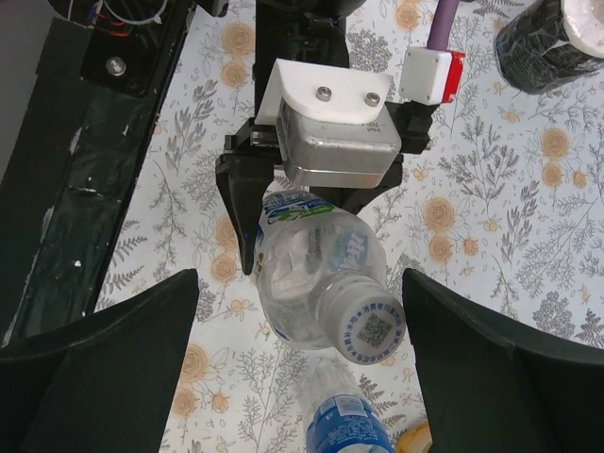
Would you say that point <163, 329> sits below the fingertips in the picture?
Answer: yes
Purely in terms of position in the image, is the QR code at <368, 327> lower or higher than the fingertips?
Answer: lower
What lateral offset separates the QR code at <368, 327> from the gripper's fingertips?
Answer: 2.6 centimeters to the right
